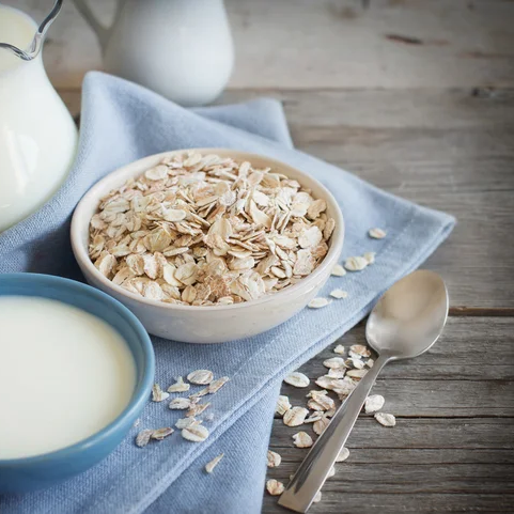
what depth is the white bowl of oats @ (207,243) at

47.7 cm

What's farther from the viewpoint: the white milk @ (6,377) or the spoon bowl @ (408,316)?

the spoon bowl

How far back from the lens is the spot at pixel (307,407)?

47.0 cm

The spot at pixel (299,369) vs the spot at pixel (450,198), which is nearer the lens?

the spot at pixel (299,369)

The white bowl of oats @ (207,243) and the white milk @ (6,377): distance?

9.8 cm

